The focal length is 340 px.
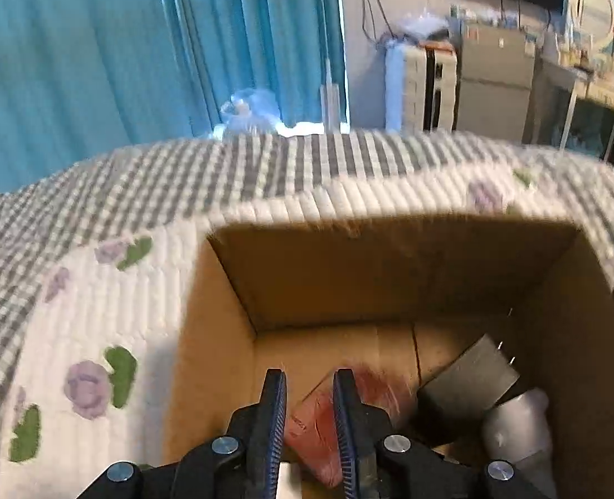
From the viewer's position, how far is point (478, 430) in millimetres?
168

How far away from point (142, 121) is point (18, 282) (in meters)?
1.317

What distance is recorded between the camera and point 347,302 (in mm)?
214

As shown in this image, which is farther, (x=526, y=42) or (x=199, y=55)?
(x=199, y=55)

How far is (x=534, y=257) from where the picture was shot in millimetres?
178

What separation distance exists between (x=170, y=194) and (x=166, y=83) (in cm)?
155.2

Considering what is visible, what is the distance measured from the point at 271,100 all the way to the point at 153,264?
1681 millimetres

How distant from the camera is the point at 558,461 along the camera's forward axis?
13.9cm

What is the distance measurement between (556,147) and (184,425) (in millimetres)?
2074

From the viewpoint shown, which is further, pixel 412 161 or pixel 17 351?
pixel 412 161

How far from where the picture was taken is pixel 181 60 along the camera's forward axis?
1653mm

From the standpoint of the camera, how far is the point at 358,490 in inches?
2.35

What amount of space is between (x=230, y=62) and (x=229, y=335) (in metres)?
1.981

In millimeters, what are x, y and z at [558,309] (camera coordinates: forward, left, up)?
(173, -160, -32)

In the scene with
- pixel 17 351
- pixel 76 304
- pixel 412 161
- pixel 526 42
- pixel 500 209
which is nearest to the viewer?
pixel 17 351

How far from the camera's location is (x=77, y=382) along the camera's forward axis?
7.71 inches

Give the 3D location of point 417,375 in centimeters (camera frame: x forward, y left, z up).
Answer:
(20.6, -7.3, -8.1)

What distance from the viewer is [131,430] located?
0.183m

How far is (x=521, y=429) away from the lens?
0.476 feet

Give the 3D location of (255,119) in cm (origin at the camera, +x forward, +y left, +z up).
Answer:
(135.8, 21.2, 54.9)

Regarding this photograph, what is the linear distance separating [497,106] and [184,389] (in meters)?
1.772

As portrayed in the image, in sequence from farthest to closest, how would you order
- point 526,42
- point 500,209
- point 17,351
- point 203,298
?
point 526,42 > point 500,209 > point 17,351 > point 203,298

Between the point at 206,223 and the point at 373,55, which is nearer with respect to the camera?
the point at 206,223
